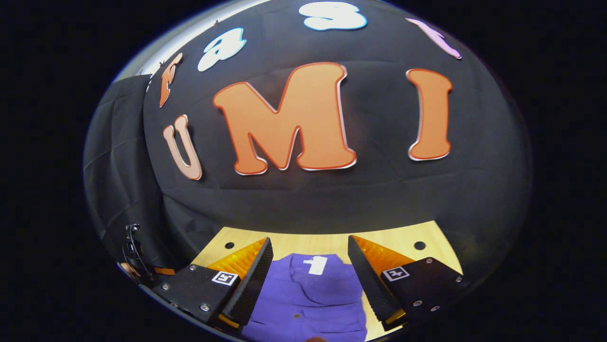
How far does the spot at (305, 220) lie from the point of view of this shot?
Estimated at 0.560 m.
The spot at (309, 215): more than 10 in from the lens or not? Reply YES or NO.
YES.
